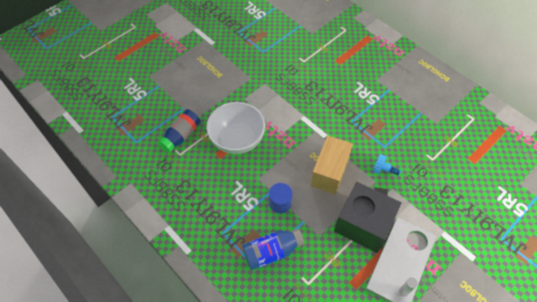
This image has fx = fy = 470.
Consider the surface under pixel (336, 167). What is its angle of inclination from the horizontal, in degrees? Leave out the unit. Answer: 0
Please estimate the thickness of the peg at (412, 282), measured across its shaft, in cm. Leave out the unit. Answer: 1.7
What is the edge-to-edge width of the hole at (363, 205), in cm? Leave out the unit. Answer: 4.0
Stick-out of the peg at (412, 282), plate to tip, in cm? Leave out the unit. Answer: 5.6
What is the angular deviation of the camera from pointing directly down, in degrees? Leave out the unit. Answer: 31
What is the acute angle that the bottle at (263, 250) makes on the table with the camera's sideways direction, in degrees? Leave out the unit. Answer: 22
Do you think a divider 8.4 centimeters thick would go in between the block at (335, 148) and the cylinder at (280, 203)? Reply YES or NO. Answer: NO
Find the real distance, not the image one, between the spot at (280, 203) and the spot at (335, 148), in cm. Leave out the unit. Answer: 15.2
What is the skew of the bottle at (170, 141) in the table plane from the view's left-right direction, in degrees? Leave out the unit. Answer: 55
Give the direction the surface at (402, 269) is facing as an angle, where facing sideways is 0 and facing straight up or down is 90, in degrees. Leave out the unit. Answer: 90
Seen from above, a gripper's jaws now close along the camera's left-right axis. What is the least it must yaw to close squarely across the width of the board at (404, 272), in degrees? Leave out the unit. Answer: 29
